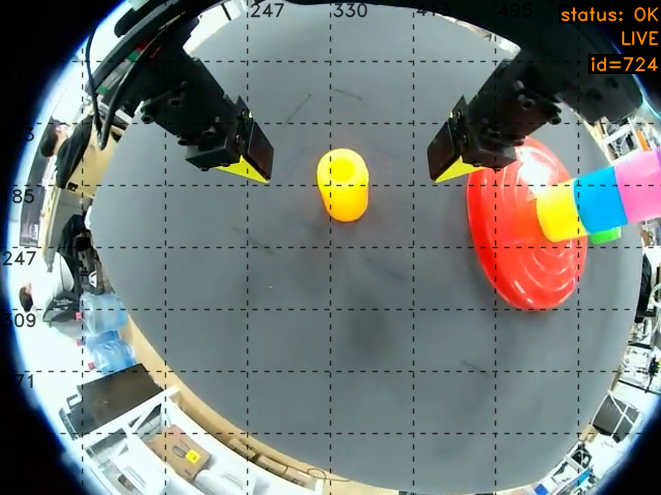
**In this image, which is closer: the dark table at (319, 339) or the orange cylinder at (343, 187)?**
orange cylinder

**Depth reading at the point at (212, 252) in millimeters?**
161

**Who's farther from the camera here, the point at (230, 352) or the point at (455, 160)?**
point at (230, 352)

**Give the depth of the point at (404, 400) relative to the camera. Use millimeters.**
148

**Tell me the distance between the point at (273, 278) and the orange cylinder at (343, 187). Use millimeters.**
90

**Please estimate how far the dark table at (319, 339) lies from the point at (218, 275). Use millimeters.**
98

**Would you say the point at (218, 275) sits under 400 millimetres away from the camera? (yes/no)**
Yes.

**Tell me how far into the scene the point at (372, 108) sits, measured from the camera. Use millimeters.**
164

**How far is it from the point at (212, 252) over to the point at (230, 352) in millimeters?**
87

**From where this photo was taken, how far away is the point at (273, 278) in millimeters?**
159

